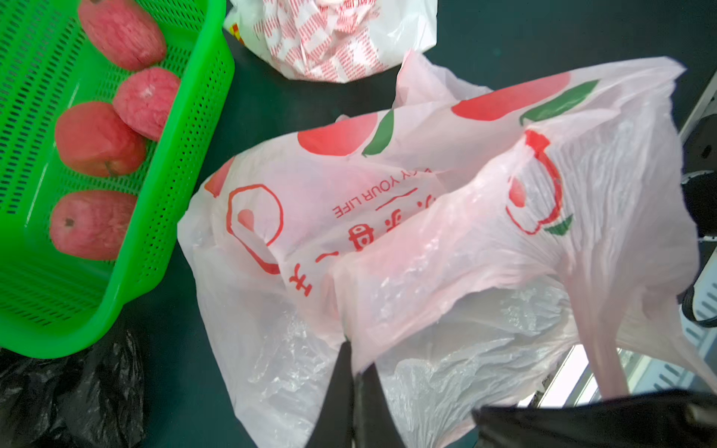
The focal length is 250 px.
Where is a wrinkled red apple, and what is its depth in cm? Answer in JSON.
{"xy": [90, 215], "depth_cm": 24.8}
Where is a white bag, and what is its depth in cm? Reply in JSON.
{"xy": [334, 41], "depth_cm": 25.4}
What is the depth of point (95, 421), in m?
0.242
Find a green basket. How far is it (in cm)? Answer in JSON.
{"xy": [63, 294], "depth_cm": 27.2}
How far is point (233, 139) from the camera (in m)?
0.315
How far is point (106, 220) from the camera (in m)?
0.254
